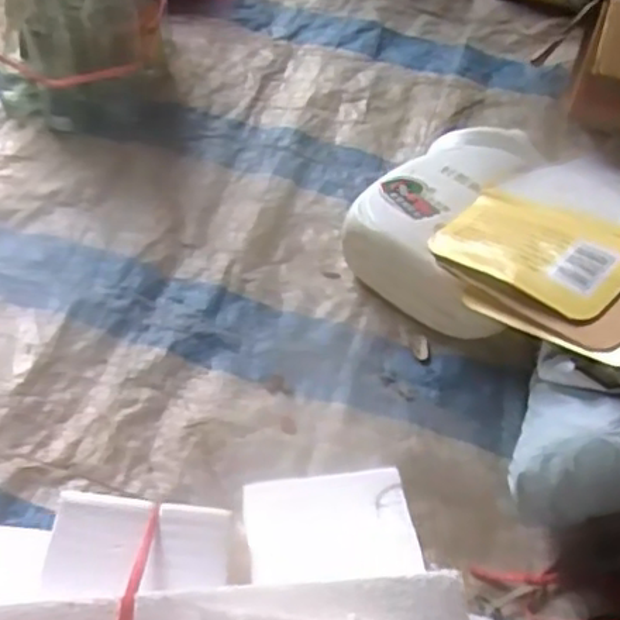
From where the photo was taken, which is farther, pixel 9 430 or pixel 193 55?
pixel 193 55

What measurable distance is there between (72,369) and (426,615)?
522 mm

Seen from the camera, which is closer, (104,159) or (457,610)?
(457,610)

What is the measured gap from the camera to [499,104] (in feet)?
3.783

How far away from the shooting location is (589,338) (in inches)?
26.15

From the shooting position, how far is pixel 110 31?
1.009 metres

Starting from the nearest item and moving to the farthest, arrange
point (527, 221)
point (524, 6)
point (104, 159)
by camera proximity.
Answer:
point (527, 221)
point (104, 159)
point (524, 6)

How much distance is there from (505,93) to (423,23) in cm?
19.0

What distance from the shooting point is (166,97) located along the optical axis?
3.696 ft

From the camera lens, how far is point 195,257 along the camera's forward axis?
925mm

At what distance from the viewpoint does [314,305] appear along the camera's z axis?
0.900 m

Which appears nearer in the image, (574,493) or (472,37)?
(574,493)

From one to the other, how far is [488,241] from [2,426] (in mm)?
499

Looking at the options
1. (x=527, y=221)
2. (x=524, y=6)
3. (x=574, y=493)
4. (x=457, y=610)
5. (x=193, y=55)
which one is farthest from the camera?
(x=524, y=6)

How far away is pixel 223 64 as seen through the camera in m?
1.153

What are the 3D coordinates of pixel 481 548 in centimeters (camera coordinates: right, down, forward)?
(15.5, 21.4, 73.4)

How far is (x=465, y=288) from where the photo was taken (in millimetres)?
784

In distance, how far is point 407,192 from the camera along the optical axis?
0.878 metres

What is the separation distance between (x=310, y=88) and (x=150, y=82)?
23.6 cm

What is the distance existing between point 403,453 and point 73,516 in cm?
39.6

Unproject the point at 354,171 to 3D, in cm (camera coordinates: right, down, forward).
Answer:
(5.9, -18.5, 104.3)

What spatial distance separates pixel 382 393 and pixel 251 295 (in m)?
0.192

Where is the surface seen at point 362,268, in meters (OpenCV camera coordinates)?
(0.060, -0.047, 0.886)
